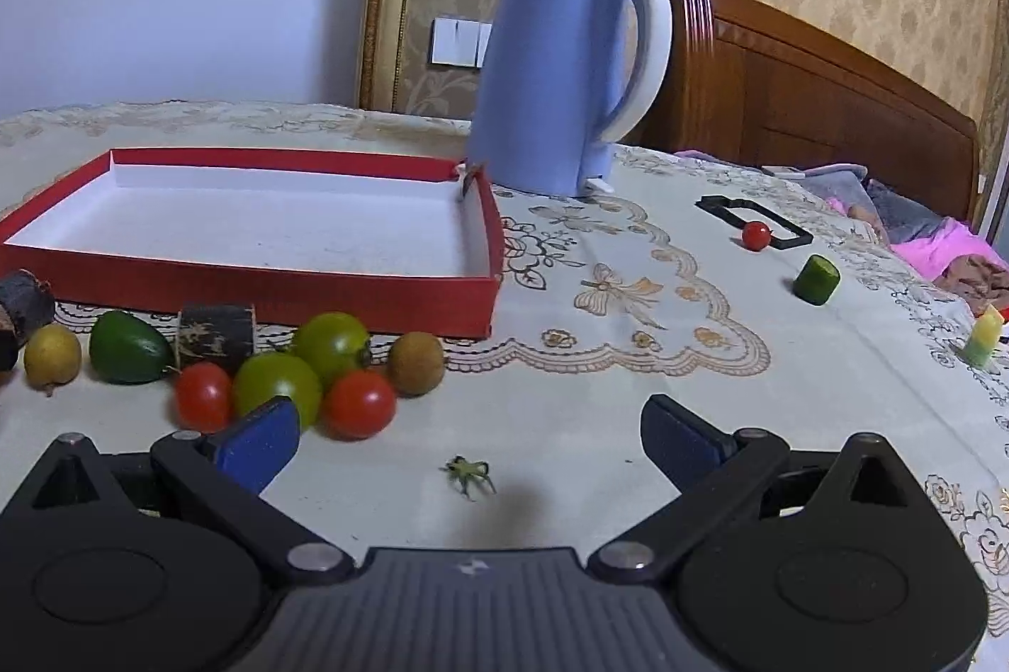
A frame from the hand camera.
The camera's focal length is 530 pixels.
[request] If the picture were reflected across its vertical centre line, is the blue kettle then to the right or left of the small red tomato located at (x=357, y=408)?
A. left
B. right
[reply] A.
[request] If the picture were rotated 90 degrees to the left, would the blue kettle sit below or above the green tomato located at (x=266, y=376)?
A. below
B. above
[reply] B.
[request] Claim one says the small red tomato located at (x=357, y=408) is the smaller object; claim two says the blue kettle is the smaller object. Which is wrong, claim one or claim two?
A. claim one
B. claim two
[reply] B.
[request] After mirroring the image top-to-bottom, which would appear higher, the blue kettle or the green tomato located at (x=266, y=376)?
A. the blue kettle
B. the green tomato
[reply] B.
